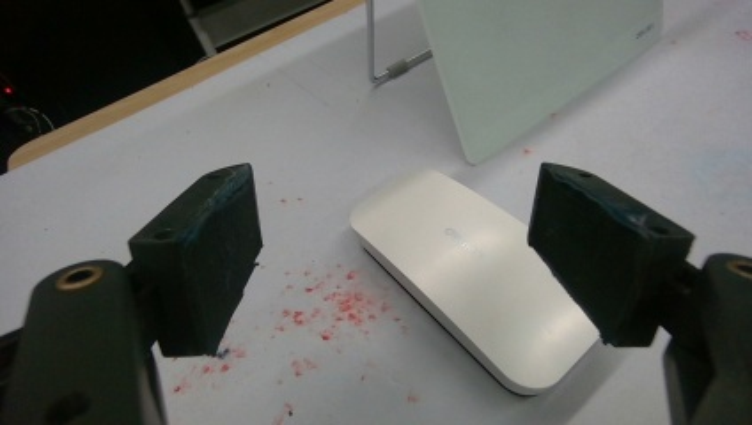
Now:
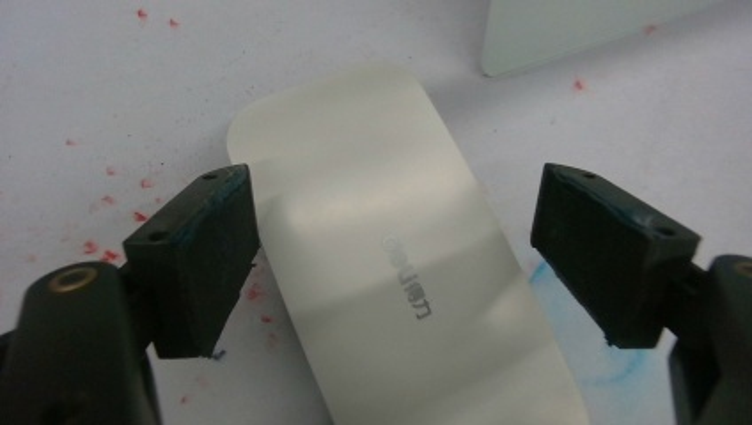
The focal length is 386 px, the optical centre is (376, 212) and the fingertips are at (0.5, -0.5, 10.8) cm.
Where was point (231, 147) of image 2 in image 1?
[356, 226]
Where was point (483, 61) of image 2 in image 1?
[466, 155]
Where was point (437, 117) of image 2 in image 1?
[459, 185]
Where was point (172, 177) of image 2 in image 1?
[320, 266]
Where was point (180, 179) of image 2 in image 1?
[324, 266]
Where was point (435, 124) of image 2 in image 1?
[460, 188]
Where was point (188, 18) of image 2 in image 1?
[307, 194]
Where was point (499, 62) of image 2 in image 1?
[476, 152]
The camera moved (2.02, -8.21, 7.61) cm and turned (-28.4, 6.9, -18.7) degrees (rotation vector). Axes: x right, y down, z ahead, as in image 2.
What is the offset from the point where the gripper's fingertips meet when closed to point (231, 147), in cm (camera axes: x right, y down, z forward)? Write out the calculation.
Match in image 1: (356, 226)
Lens distortion: small
Without the rotation = (356, 226) rotated by (28.4, -6.9, 18.7) degrees = (334, 6)
Disparity in y = 6 - 147 = -141 px
Pixels from centre = 6 - 212 = -206 px
Depth = (focal length × move down - pixels from centre × move ahead) / disparity = (386 × (-8.21) - (-206) × 7.61) / (-141) = (-3169.06 - (-1567.66)) / (-141) = -1601.4 / (-141) = 11.4 cm
Right of the camera = (x - centre x) × depth / focal length = (231 - 376) × 11.4 / 386 = -4.3 cm
Down from the camera = (y - centre y) × depth / focal length = (147 - 212) × 11.4 / 386 = -1.9 cm
Offset = (right, down, depth) - fingertips = (-4.3, -1.9, 11.4) - (0.5, -0.5, 10.8) = (-4.8, -1.4, 0.6) cm
Between the fingers? maybe
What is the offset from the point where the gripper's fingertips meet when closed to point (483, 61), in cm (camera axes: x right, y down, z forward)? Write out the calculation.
Match in image 1: (466, 155)
Lens distortion: small
Without the rotation = (466, 155) rotated by (28.4, -6.9, 18.7) degrees = (482, -34)
Disparity in y = -34 - 61 = -95 px
Pixels from centre = -34 - 212 = -246 px
Depth = (focal length × move down - pixels from centre × move ahead) / disparity = (386 × (-8.21) - (-246) × 7.61) / (-95) = (-3169.06 - (-1872.06)) / (-95) = -1297 / (-95) = 13.7 cm
Right of the camera = (x - centre x) × depth / focal length = (483 - 376) × 13.7 / 386 = 3.8 cm
Down from the camera = (y - centre y) × depth / focal length = (61 - 212) × 13.7 / 386 = -5.4 cm
Offset = (right, down, depth) - fingertips = (3.8, -5.4, 13.7) - (0.5, -0.5, 10.8) = (3.3, -4.9, 2.9) cm
Between the fingers? no
